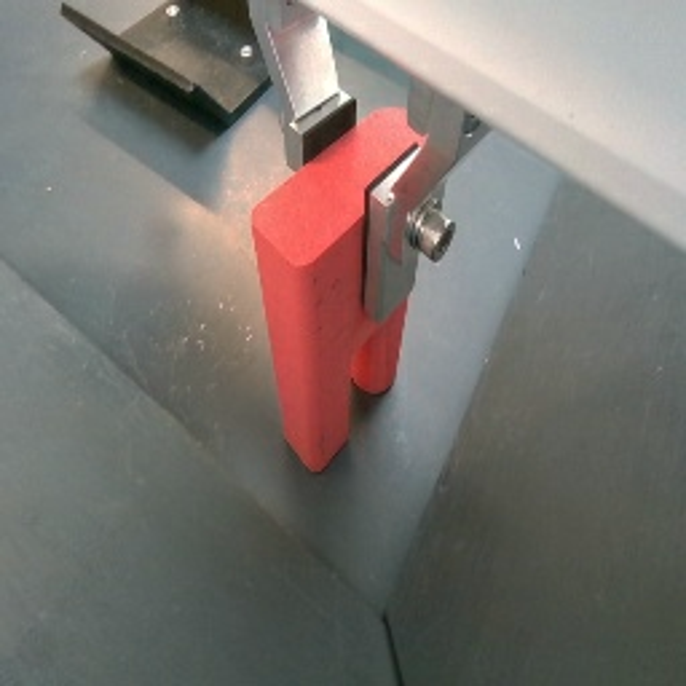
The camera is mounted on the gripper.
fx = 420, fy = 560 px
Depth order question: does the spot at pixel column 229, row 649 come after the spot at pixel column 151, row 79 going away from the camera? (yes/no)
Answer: No.
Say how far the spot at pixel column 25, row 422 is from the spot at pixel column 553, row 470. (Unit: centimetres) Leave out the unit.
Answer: 18.6
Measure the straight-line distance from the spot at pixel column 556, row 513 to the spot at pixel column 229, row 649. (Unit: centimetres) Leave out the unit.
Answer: 10.7
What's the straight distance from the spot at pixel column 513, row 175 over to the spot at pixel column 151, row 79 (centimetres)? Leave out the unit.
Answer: 26.7
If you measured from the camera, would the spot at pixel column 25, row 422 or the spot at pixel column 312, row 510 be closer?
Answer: spot at pixel column 25, row 422
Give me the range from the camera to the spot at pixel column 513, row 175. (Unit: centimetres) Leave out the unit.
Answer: 28.1
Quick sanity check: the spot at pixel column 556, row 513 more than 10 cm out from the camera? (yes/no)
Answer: Yes.
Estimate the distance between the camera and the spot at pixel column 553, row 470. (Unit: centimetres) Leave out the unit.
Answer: 14.6
